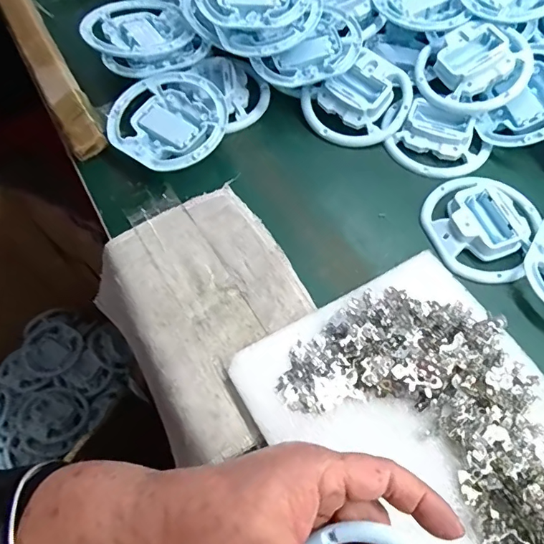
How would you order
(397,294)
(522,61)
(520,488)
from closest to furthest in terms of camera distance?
(520,488) < (397,294) < (522,61)

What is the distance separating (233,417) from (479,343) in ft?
0.587

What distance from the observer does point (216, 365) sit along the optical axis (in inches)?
13.42

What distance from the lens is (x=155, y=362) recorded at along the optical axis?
355mm

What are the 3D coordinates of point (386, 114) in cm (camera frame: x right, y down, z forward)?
(11.2, -15.3, 45.6)

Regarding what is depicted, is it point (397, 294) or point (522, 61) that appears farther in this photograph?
point (522, 61)

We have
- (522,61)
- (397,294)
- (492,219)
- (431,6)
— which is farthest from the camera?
(431,6)

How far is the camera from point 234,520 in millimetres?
214

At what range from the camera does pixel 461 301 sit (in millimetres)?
340

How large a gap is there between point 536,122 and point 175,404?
0.394 metres

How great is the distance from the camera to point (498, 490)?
0.923 ft

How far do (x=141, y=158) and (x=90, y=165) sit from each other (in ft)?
0.181

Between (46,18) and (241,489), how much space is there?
595 millimetres

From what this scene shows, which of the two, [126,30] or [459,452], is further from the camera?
[126,30]

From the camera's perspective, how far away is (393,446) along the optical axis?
0.999 ft

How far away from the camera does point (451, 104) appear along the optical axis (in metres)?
0.436

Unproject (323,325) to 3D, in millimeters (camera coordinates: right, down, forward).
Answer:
(39, 39, 345)

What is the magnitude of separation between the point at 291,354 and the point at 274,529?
0.440ft

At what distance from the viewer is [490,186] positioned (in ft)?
1.308

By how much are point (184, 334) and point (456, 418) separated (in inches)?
7.92

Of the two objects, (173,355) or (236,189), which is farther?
(236,189)

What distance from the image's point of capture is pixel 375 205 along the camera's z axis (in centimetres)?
41.6

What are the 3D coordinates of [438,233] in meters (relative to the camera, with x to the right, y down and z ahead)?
(0.141, -0.032, 0.387)
